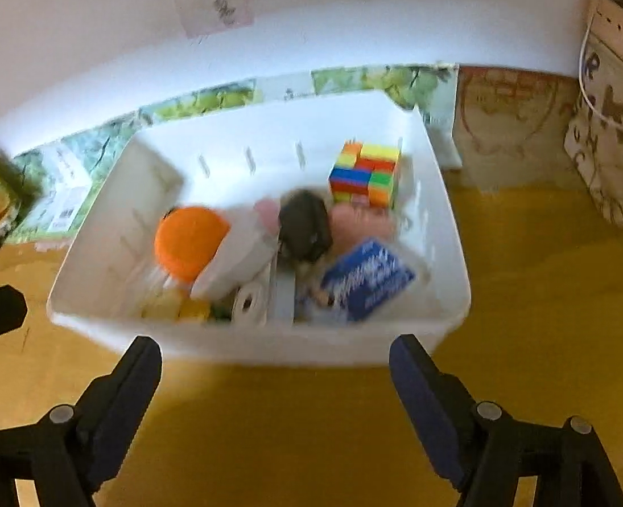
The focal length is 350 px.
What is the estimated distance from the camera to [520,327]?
0.251 metres

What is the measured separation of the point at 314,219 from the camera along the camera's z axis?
10.60 inches

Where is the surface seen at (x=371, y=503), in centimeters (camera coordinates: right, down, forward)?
(4.6, 17.2, 19.7)

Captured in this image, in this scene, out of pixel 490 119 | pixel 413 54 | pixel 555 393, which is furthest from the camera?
pixel 490 119

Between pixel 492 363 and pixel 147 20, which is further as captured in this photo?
pixel 147 20

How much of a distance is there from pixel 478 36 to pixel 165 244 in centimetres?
37.3

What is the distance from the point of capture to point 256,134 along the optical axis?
0.363 metres

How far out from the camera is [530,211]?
313 millimetres

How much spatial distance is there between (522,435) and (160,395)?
278 mm

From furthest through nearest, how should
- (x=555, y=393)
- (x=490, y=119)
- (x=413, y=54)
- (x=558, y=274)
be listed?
(x=490, y=119) → (x=413, y=54) → (x=558, y=274) → (x=555, y=393)

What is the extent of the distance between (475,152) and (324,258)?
0.236 meters

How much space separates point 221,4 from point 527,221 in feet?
1.212

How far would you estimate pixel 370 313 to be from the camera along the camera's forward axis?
24.5cm

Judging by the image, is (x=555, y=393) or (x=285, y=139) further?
(x=285, y=139)

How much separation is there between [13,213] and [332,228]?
22.04 inches

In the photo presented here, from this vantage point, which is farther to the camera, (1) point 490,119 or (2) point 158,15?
(1) point 490,119

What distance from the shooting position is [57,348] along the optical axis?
0.998ft

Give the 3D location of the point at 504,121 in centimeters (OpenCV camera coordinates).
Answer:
(23.7, -15.6, 35.7)

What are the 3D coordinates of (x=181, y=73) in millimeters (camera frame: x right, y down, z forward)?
(-140, -200, 332)

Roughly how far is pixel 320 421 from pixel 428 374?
17.3 centimetres

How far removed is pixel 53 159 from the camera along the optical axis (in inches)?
16.94

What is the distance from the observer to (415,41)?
295 millimetres

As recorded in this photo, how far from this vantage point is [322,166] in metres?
0.389
